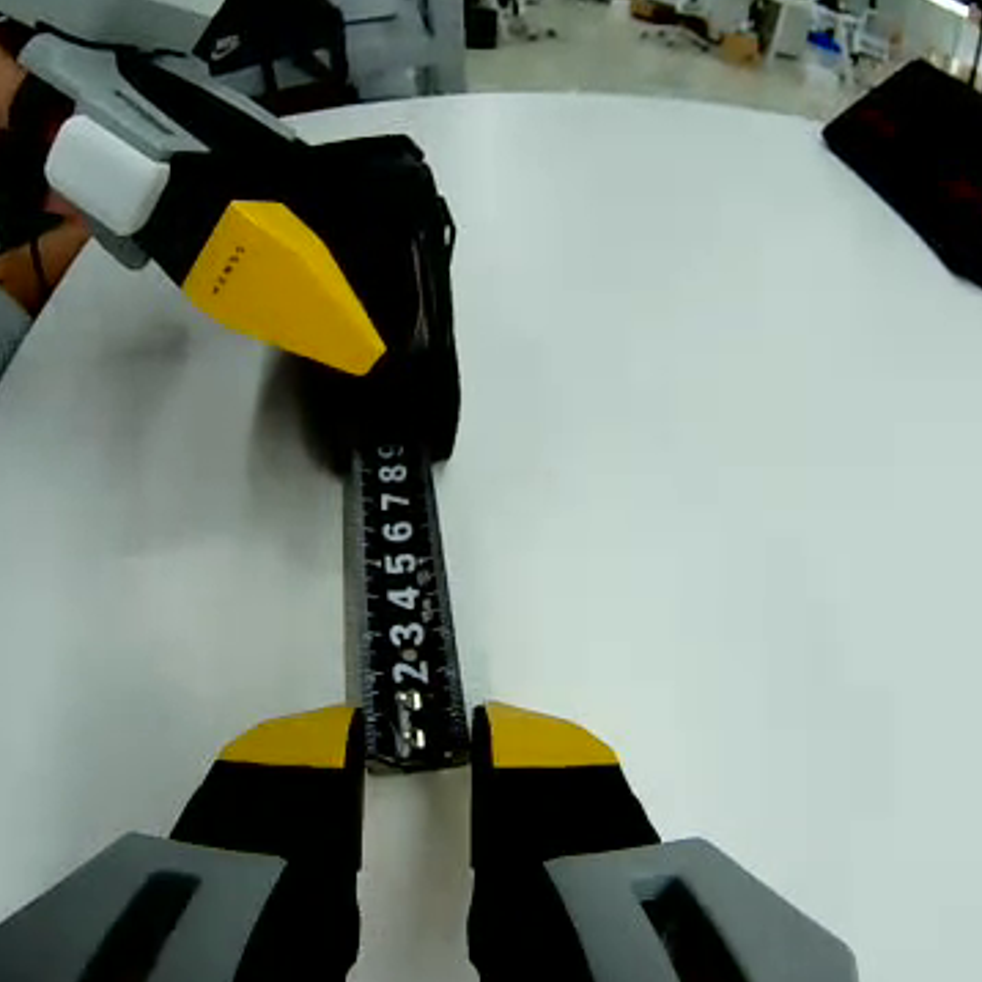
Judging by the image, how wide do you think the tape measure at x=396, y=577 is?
~0.023 m
